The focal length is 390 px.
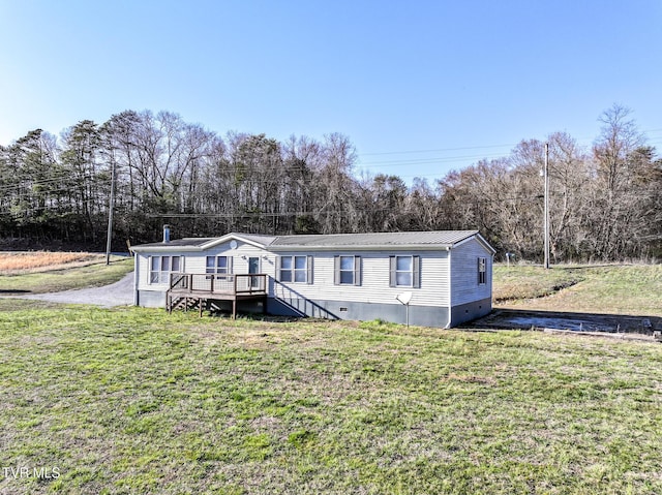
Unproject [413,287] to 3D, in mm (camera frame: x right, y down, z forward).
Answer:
(2521, 1237, 11867)

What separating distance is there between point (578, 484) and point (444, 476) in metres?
1.20

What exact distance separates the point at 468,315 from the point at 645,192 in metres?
20.9

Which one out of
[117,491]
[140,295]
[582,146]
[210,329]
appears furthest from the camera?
[582,146]

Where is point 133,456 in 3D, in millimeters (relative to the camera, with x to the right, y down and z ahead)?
(-2094, 2220, 4113)

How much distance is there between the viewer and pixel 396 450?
4215 mm

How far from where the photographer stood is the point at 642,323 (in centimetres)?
1162

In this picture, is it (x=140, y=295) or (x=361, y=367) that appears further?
(x=140, y=295)

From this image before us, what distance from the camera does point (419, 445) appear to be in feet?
14.1

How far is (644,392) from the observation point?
231 inches

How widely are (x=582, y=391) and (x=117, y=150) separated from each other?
43624mm

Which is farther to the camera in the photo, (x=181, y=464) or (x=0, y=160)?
(x=0, y=160)

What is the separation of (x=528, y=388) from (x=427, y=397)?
170 cm

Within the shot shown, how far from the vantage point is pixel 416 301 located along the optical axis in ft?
38.8

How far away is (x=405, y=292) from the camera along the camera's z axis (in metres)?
11.8

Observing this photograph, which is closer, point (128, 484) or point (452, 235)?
point (128, 484)

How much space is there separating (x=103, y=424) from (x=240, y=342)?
14.9ft

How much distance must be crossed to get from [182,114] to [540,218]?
35379 millimetres

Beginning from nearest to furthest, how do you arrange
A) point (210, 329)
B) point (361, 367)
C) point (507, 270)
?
point (361, 367) → point (210, 329) → point (507, 270)

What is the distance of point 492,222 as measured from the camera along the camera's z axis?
101 ft

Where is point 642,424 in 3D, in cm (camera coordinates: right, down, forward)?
(385, 218, 478)

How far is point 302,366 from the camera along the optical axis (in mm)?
7285

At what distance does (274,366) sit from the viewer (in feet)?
23.9
